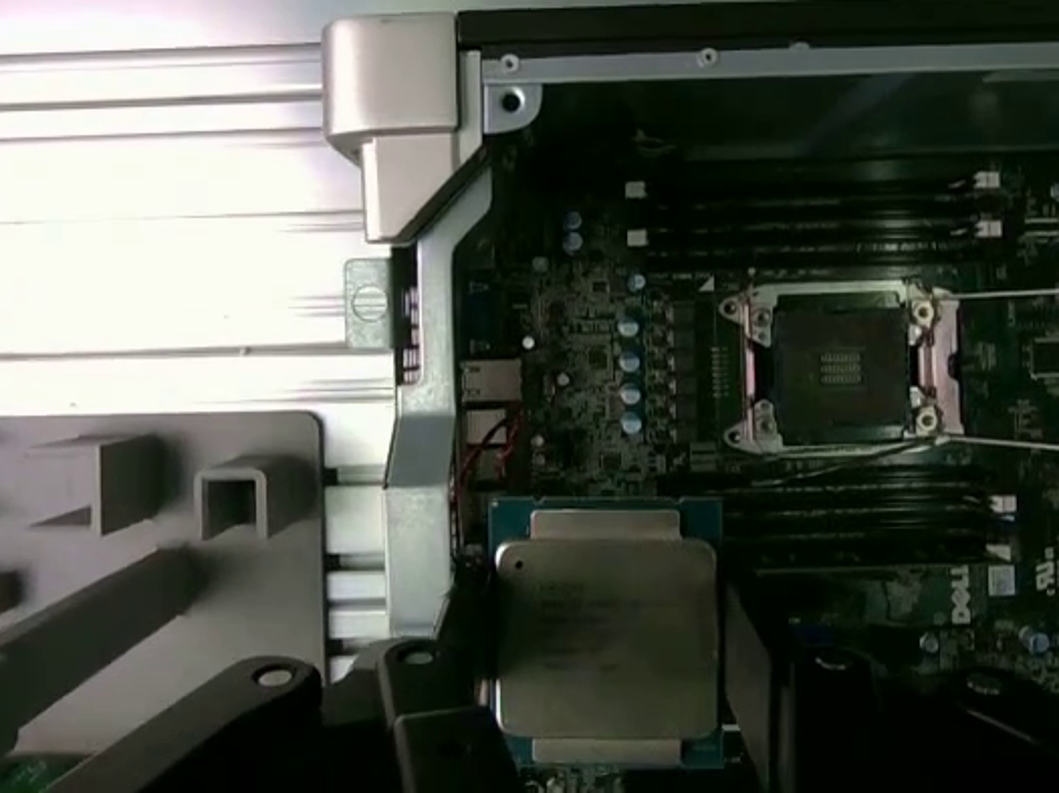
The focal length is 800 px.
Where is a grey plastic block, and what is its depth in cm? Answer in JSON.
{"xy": [115, 471], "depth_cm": 33.6}
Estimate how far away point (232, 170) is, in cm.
37.1
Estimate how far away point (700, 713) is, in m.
0.151
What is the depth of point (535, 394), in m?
0.346
